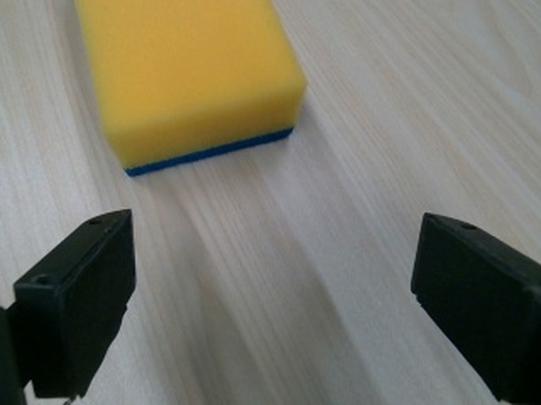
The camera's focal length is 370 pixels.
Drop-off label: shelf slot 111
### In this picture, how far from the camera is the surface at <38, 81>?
5.9 inches

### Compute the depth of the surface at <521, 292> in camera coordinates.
2.6 inches

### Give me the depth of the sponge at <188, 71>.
4.8 inches

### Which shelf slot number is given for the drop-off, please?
Slot 111

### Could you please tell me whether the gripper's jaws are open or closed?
The gripper's jaws are open.

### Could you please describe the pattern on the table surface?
Light wood grain

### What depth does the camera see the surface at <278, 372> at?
4.9 inches

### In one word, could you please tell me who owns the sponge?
Unknown

